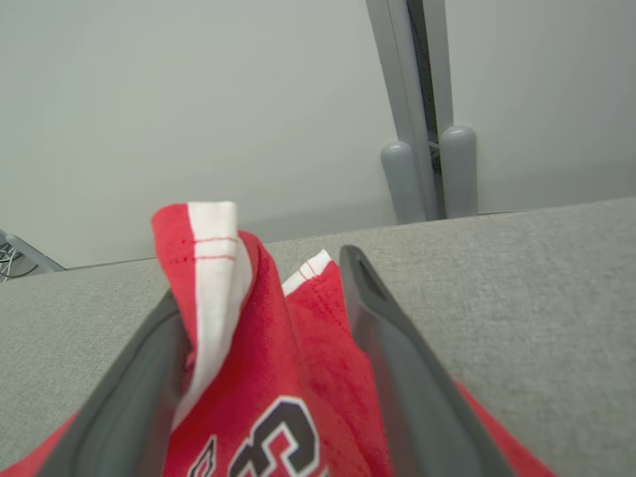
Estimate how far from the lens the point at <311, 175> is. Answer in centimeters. The depth is 44.9 cm.
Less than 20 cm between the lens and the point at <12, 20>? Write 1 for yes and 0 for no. 0
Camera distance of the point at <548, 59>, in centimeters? 31.2 cm.
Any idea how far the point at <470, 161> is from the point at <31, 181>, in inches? Close to 29.0 in.
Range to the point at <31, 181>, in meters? Around 0.544 m.
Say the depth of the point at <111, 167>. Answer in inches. Roughly 19.2 in.
